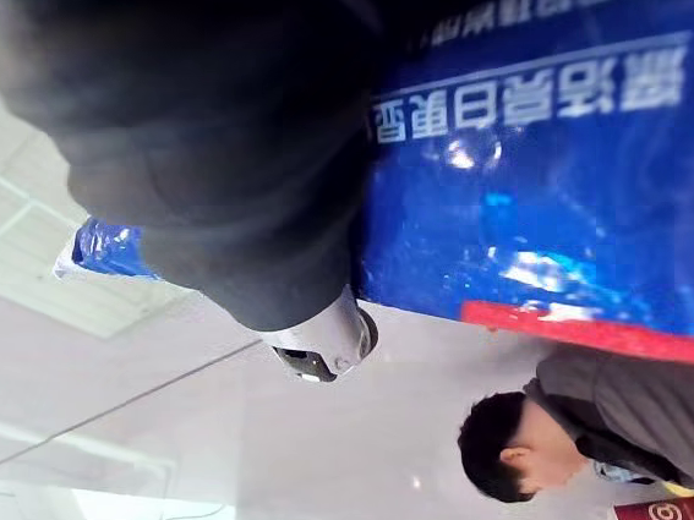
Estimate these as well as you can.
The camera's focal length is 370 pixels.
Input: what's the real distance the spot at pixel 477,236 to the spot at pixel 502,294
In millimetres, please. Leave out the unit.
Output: 11
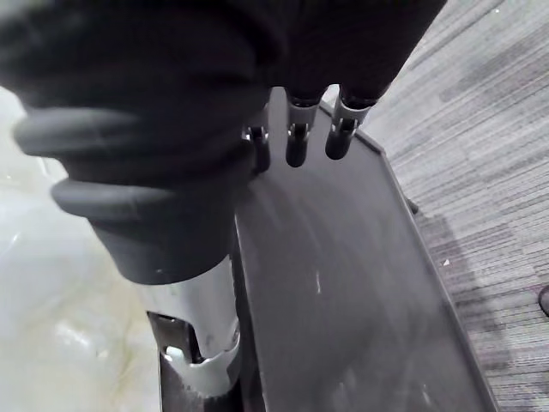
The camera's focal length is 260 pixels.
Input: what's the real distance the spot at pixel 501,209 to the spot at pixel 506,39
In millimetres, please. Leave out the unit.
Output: 403
